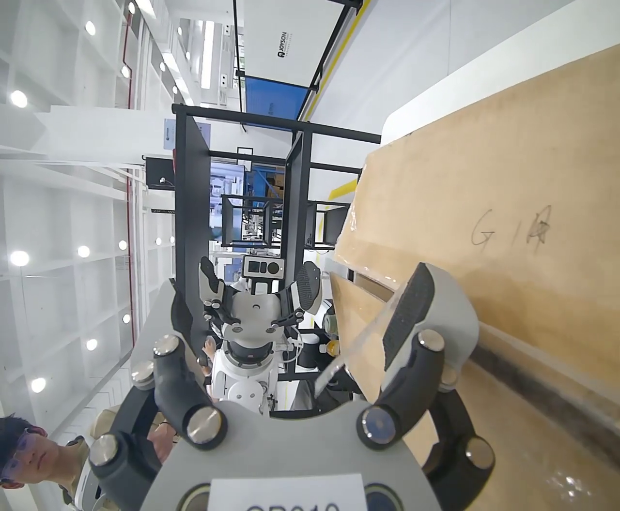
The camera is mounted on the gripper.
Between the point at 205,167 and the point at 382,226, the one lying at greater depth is the point at 205,167.
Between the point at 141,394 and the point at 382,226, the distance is 7.2 in.
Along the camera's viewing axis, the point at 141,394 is 3.0 in out.
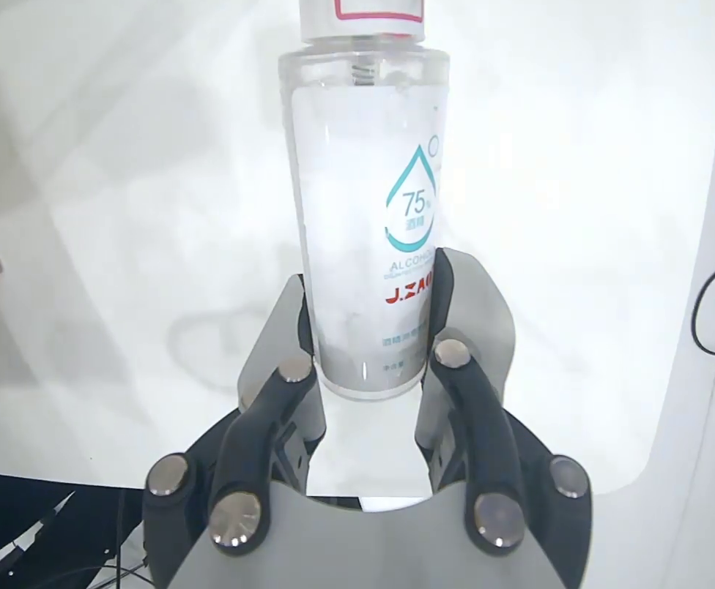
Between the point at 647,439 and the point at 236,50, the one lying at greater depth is the point at 647,439.
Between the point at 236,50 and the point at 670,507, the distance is 56.6 in.
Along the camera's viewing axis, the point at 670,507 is 37.8 in out.
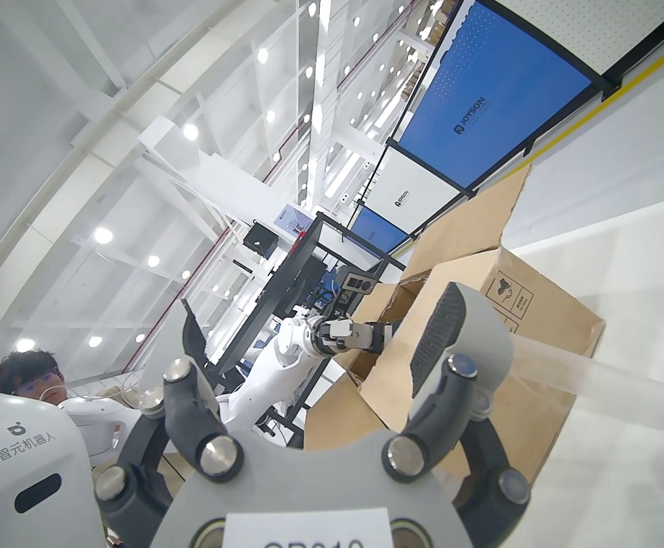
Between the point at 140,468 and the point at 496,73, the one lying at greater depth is the point at 496,73.
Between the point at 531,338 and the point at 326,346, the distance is 10.8 in.
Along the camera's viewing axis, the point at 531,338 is 10.4 in out.
